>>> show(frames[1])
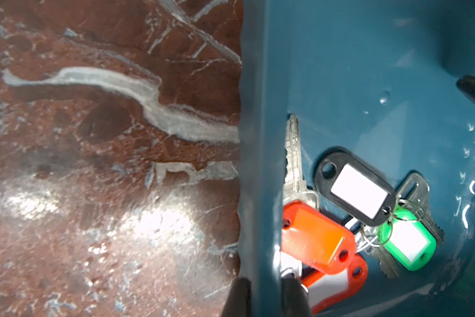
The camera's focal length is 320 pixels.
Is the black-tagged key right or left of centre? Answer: right
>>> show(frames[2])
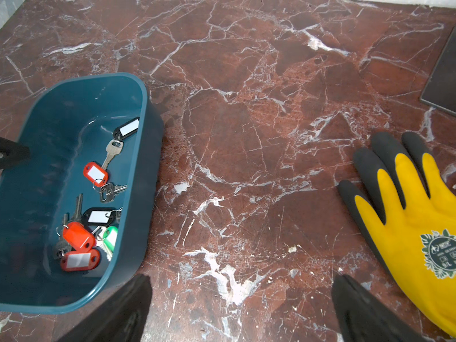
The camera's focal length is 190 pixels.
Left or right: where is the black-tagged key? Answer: left
